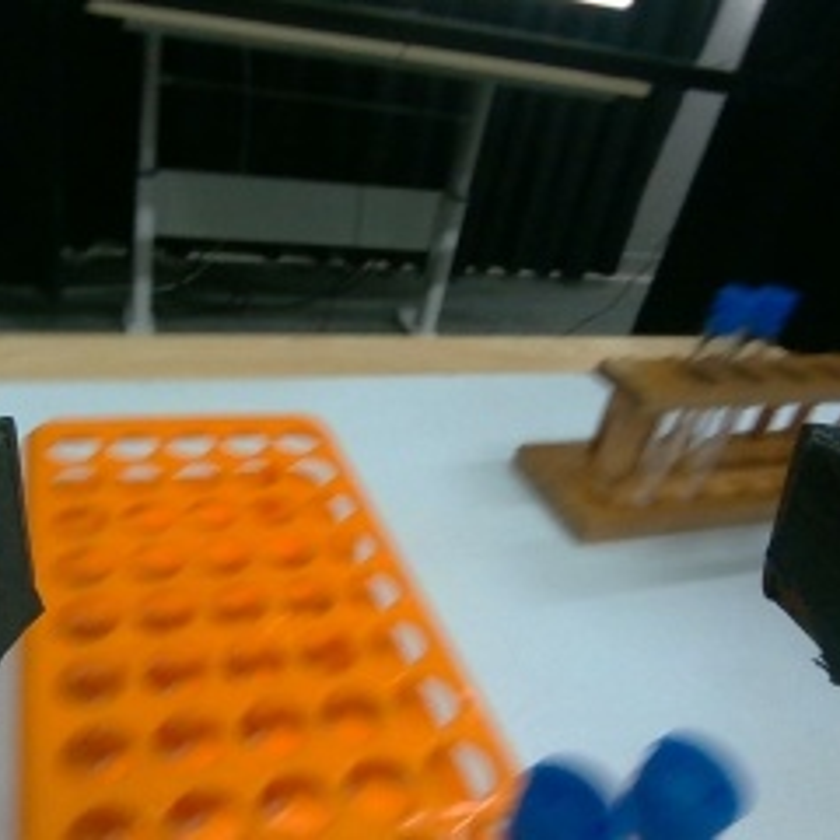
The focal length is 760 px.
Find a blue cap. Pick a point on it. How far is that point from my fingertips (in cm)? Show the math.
Where the fingertips would meet: pixel (390, 472), depth ~ 11.4 cm
Blue cap: pixel (554, 796), depth ~ 12.0 cm
Ahead = object depth - fingertip depth = 12.0 - 11.4 = 0.6 cm
Right of the fingertips ~ 2.7 cm
Down from the fingertips ~ 5.2 cm
Total distance = sqrt(ahead**2 + right**2 + down**2) = sqrt(0.6**2 + 2.7**2 + 5.2**2) = 5.9 cm
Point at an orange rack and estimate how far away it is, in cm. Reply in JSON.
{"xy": [250, 708], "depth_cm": 20.5}
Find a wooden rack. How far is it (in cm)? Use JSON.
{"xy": [617, 491], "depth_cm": 38.7}
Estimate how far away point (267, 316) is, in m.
2.040
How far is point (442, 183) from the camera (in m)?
2.316
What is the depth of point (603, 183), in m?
2.563
